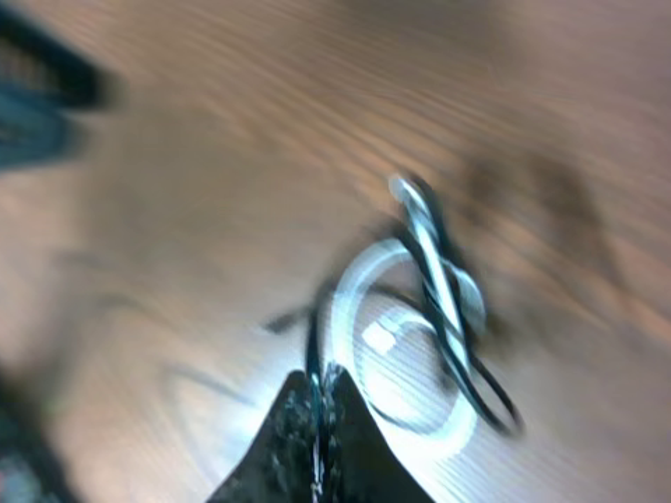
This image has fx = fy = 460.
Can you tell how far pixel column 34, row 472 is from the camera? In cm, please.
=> Relative to the camera, pixel column 34, row 472 sits at a depth of 42.3 centimetres.
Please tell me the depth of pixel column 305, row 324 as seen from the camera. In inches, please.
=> Pixel column 305, row 324 appears at a camera distance of 13.8 inches.
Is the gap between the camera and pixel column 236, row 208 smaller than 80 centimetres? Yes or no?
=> yes
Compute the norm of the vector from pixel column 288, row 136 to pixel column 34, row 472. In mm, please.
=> The 3D distance between pixel column 288, row 136 and pixel column 34, row 472 comes to 408 millimetres.
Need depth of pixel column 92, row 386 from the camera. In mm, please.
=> The estimated depth of pixel column 92, row 386 from the camera is 440 millimetres.
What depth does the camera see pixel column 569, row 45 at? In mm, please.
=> Seen from the camera, pixel column 569, row 45 lies at a depth of 299 millimetres.
